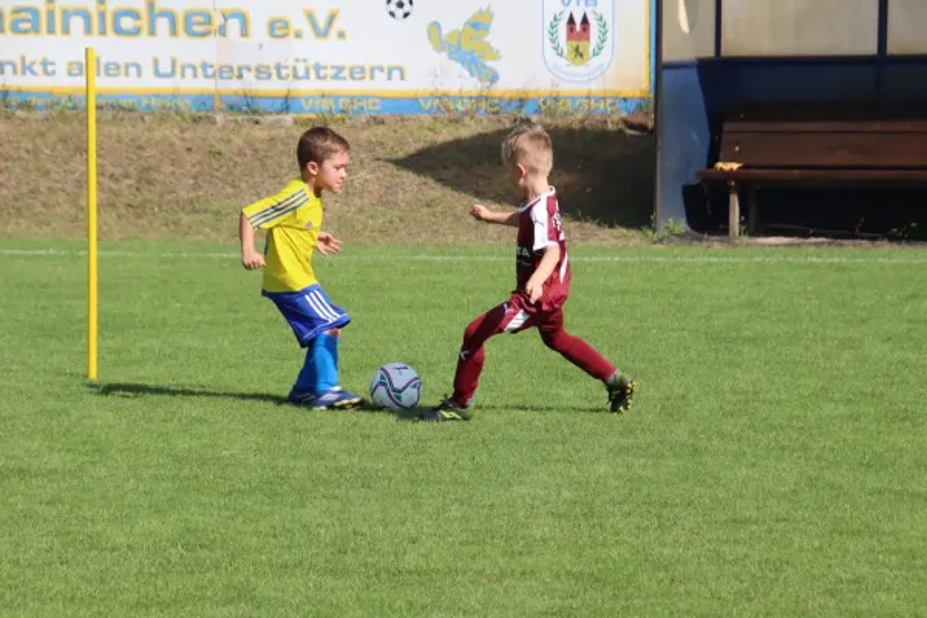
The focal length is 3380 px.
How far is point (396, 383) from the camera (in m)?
18.044
